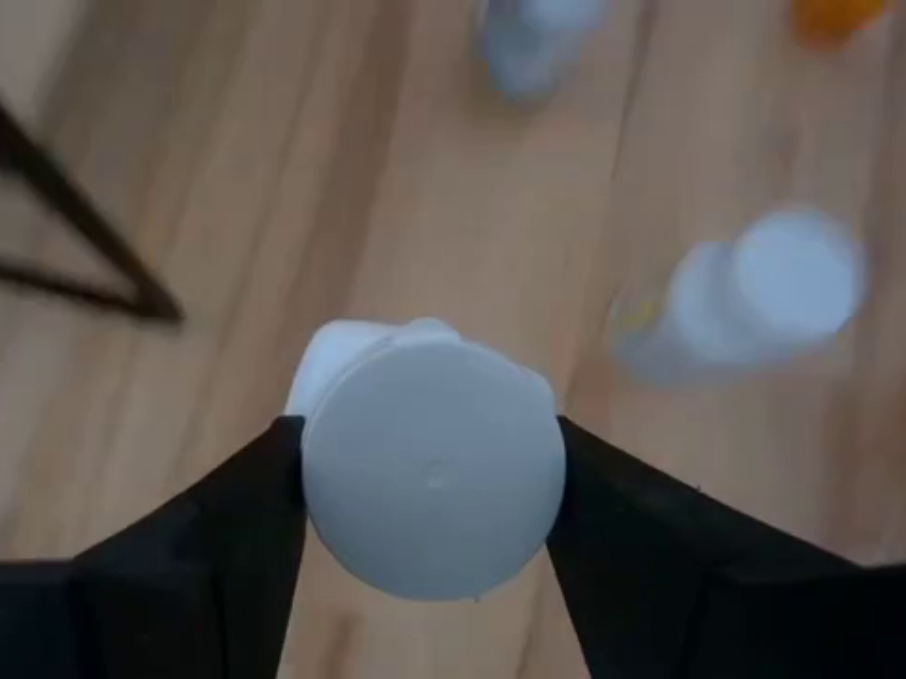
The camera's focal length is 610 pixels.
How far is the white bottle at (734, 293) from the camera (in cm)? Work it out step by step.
Real size ~ 4.8 cm
Opposite edges: (711, 241), (765, 364)
Apparent size = sqrt((765 - 711)**2 + (364 - 241)**2) = 134 px
Distance = focal length * real size / apparent size = 610 * 4.8 / 134 = 21.9 cm
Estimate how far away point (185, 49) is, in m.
0.312
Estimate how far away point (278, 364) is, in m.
0.282
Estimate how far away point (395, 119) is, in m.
0.311
